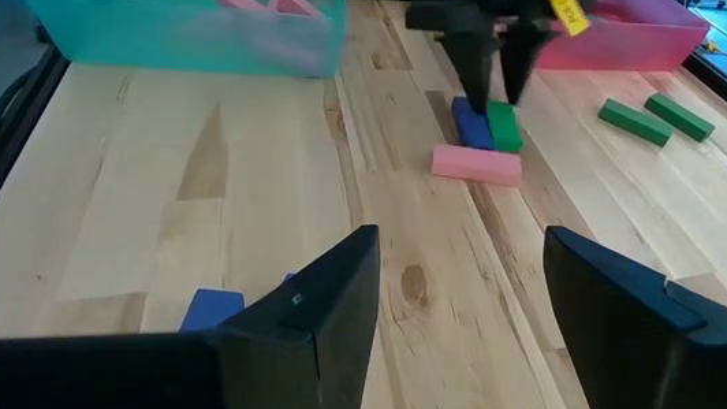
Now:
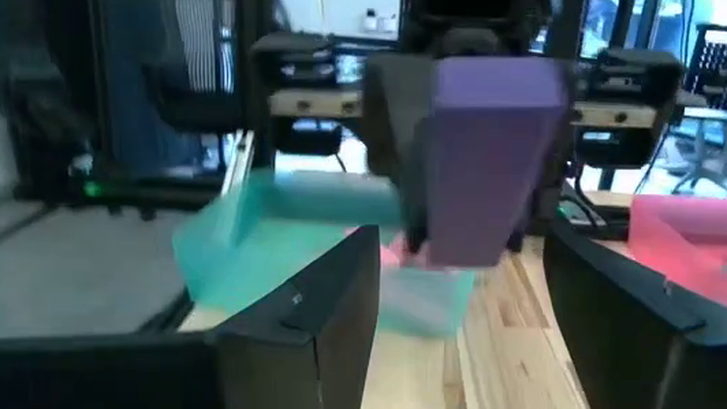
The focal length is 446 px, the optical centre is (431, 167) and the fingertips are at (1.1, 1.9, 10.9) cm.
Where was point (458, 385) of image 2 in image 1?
[337, 110]
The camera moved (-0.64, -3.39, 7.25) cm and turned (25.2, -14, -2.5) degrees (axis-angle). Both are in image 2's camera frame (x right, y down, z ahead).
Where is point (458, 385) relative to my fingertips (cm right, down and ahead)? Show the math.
In image 1: (337, 110)
Lens distortion: small
Without the rotation = (337, 110) rotated by (-25.2, 14, 2.5) degrees = (446, 309)
Shift in y = 309 - 385 = -76 px
Pixels from centre = 309 - 167 = 142 px
Depth = (focal length · move down - pixels from centre · move ahead) / shift = (446 · (-3.39) - 142 · 7.25) / (-76) = (-1511.94 - 1029.5) / (-76) = -2541.44 / (-76) = 33.4 cm
Right of the camera = (x - centre x) · depth / focal length = (458 - 431) · 33.4 / 446 = 2.0 cm
Down from the camera = (y - centre y) · depth / focal length = (385 - 167) · 33.4 / 446 = 16.3 cm
From the fingertips = (right, down, depth) - fingertips = (2.0, 16.3, 33.4) - (1.1, 1.9, 10.9) = (0.9, 14.4, 22.5) cm
Between the fingers? no
